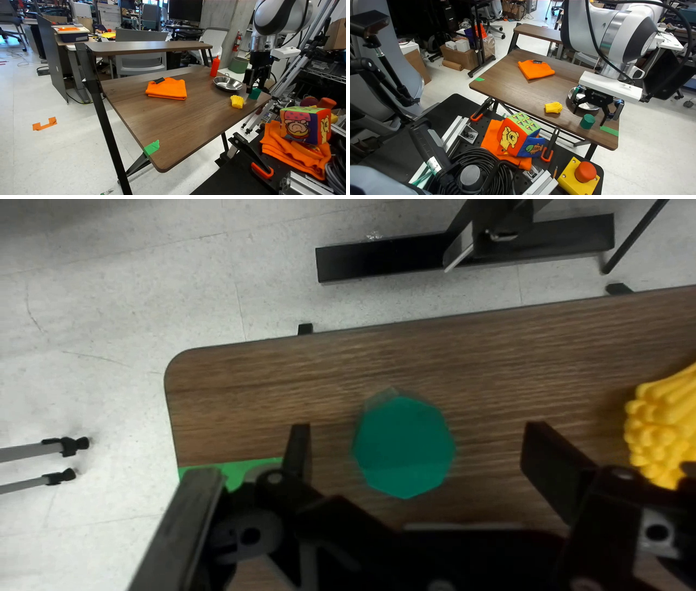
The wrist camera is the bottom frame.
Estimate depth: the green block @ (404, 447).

14.5 cm

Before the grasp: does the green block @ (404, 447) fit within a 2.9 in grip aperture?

Yes

